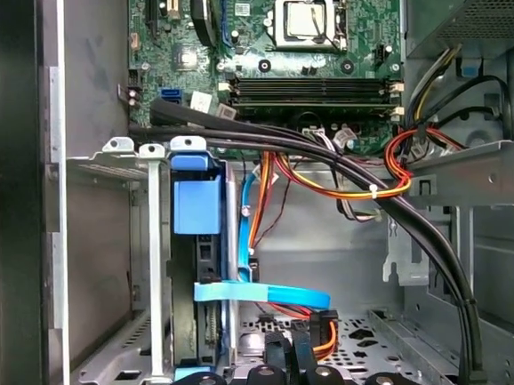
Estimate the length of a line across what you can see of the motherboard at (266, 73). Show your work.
Actual span ~ 24.1 cm
Endpoints: (129, 73), (402, 73)
Span in the image = 402 - 129 = 273 px
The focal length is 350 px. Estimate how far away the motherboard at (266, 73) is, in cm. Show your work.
Depth = focal length * actual span / span in the image = 350 * 24.1 / 273 = 30.9 cm
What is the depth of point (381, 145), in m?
0.318
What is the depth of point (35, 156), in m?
0.153
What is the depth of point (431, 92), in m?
0.323
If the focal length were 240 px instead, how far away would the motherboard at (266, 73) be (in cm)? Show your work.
Depth = focal length * actual span / span in the image = 240 * 24.1 / 273 = 21.2 cm
